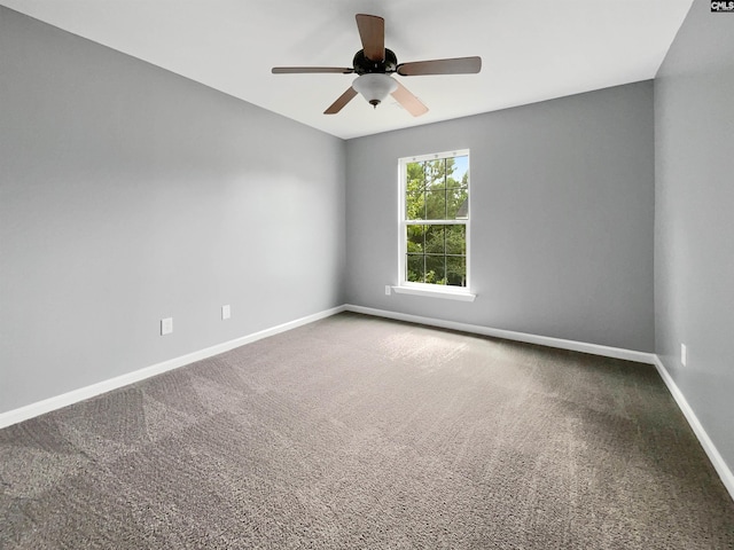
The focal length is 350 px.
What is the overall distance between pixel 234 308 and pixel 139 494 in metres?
2.09

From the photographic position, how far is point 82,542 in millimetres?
1285

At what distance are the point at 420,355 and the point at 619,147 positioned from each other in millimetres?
2581

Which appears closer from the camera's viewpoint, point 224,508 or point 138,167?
point 224,508

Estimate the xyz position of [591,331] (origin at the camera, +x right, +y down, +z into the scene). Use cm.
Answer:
(215, 54, 333)

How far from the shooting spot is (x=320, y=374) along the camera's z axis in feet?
9.36

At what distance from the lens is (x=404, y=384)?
105 inches

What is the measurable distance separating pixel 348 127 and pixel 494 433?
3.70 meters

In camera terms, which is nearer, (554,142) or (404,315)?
(554,142)

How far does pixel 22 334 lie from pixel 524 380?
345 cm

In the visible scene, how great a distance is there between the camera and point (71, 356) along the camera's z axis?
2.36 m

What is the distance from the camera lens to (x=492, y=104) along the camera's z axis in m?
3.52

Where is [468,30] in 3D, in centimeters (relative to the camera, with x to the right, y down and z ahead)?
(66, -158, 224)

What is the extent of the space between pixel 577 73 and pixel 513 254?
1.68 m

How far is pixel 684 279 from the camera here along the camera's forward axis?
7.21 ft

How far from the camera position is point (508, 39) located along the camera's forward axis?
2346mm

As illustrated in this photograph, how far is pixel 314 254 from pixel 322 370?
6.28ft

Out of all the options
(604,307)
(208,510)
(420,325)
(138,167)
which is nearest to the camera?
(208,510)

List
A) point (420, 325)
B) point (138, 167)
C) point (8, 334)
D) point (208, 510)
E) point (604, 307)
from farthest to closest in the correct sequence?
point (420, 325), point (604, 307), point (138, 167), point (8, 334), point (208, 510)

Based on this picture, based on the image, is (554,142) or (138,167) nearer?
(138,167)

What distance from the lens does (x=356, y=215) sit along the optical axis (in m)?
4.87

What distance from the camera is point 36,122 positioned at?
2.17 meters

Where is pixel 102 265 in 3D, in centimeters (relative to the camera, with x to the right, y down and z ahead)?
(-190, -7, 250)
